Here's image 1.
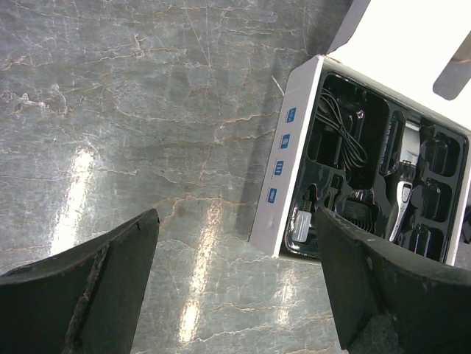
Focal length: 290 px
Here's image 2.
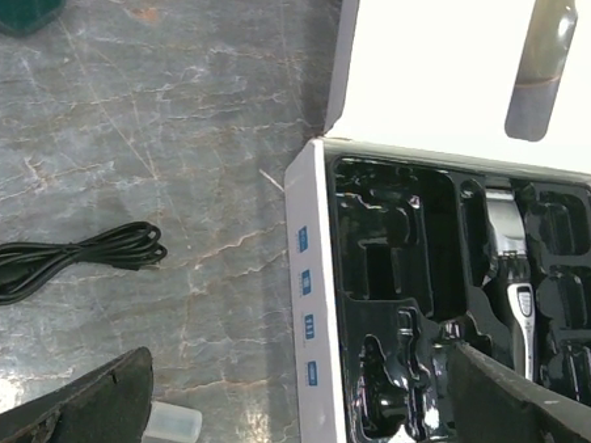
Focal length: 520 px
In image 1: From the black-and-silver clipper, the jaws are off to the left as seen in the photo.
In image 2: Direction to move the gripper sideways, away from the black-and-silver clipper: left.
